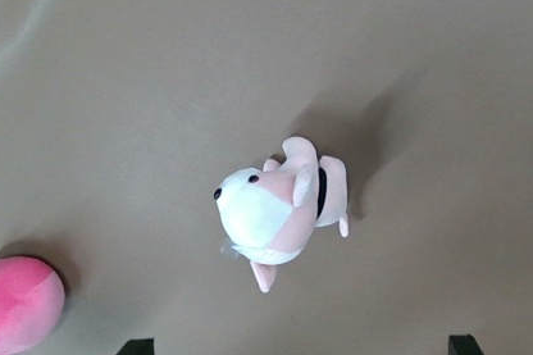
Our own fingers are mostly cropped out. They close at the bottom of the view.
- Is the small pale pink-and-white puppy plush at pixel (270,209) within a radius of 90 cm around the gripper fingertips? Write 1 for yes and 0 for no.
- 1
